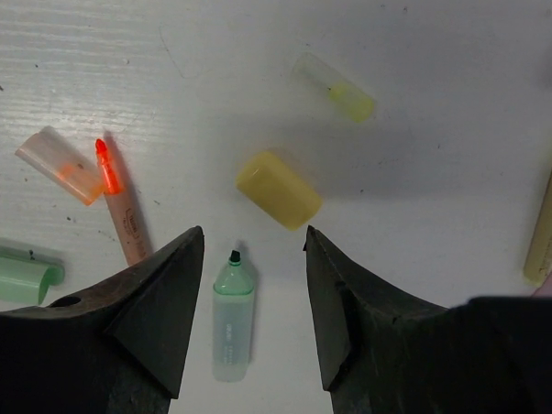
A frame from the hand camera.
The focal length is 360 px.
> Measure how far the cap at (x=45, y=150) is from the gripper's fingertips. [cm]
10.7cm
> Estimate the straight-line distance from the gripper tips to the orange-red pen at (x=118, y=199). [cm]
7.2cm
